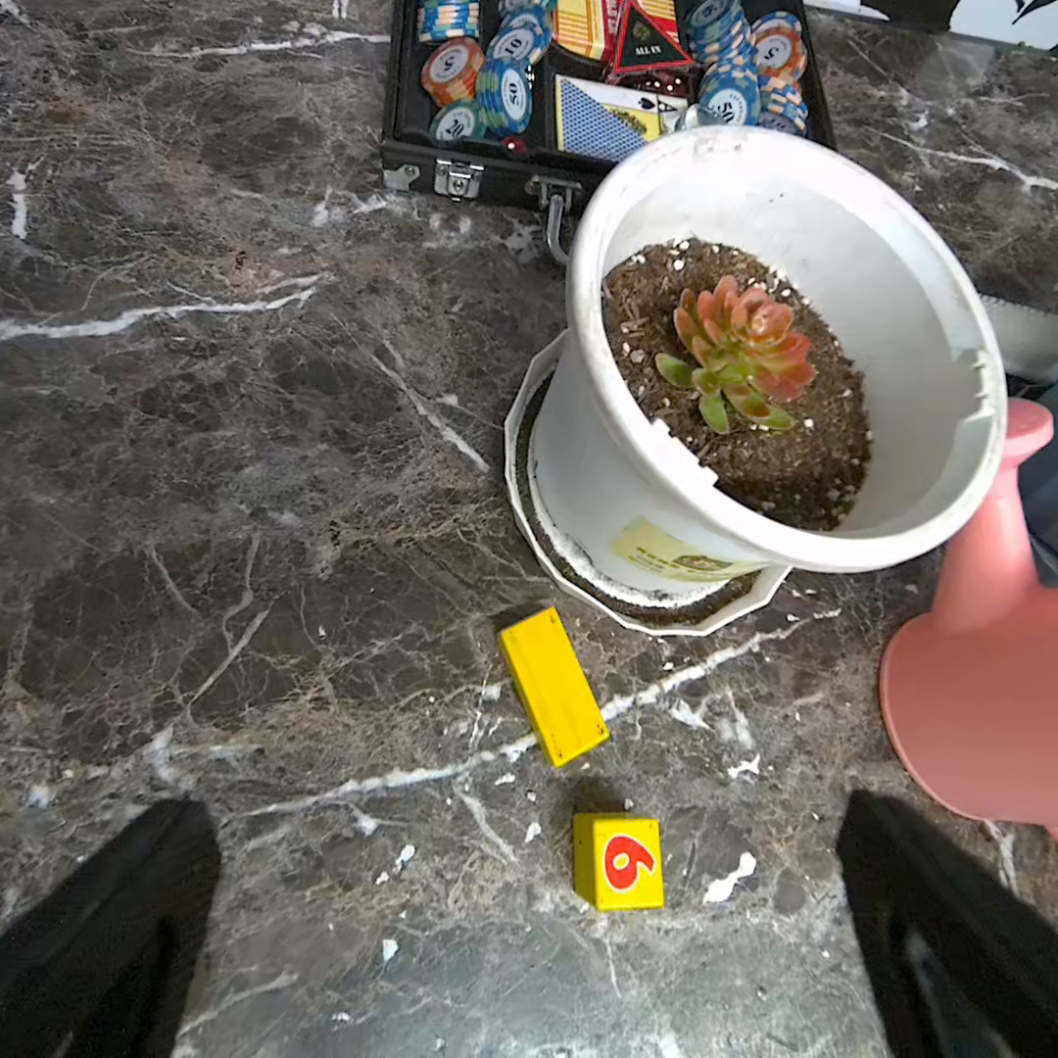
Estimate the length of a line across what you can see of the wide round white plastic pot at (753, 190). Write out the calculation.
Physical size ≈ 16.0 cm
Edge pixels: (720, 126), (790, 564)
Size in pixels = √((790 − 720)² + (564 − 126)²) = 444 px
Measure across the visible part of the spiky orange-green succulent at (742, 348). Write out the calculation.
Physical size ≈ 5.4 cm
Edge pixels: (708, 425), (767, 292)
Size in pixels = √((767 − 708)² + (425 − 292)²) = 145 px
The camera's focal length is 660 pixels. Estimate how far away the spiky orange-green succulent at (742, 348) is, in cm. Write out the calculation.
Distance = focal length × physical size / size in pixels = 660 × 5.4 / 145 = 24.6 cm
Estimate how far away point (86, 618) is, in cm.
27.8
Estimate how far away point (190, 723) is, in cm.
27.2
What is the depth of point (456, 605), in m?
0.31
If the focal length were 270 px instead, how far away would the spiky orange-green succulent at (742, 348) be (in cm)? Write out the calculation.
Distance = focal length × physical size / size in pixels = 270 × 5.4 / 145 = 10.1 cm
